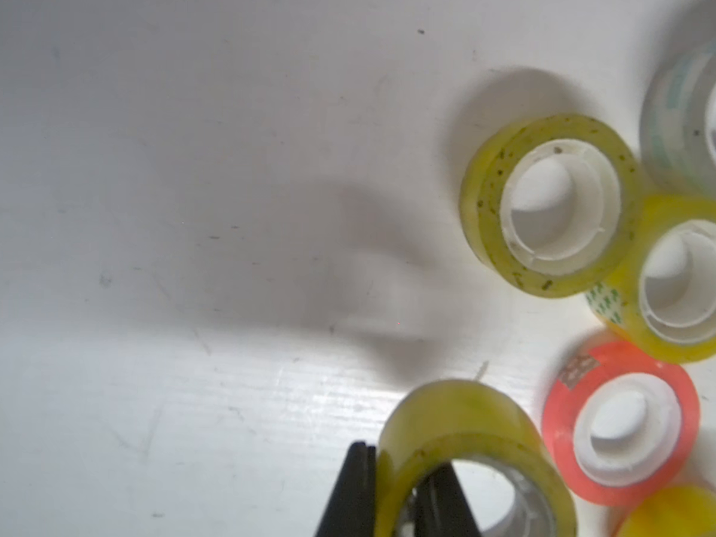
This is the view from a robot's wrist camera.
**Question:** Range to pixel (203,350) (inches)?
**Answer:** 5.1 in

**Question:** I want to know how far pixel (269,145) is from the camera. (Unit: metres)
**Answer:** 0.115 m

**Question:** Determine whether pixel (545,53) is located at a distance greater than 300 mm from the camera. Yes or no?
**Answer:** no

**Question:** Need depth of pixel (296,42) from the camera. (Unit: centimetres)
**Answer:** 10.8 cm

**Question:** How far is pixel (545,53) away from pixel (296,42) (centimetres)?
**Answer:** 7.2 cm

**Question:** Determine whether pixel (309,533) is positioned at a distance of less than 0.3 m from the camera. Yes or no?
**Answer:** yes

